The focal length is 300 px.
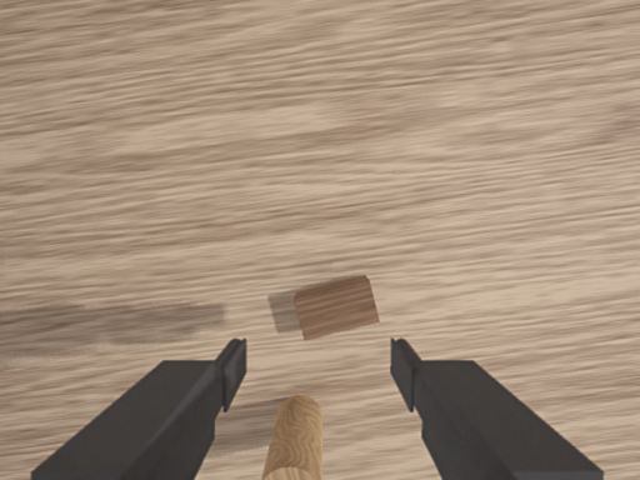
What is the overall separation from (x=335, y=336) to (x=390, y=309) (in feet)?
0.17

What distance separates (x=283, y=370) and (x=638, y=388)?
0.977 ft

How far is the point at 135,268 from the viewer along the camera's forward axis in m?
0.25

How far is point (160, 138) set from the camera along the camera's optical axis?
0.24m

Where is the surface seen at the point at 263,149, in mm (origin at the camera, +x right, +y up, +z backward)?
(-46, 74, -242)

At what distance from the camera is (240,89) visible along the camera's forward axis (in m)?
0.24

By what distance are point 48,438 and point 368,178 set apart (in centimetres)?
35.3

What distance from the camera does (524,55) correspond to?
23.7cm

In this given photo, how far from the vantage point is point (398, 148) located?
0.24 m

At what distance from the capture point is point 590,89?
237 mm

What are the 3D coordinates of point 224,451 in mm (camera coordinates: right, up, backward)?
(-82, -182, -255)

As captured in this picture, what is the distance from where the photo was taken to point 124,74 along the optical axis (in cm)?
24.1

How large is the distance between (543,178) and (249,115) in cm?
24.4

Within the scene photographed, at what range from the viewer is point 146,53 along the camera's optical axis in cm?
24.0
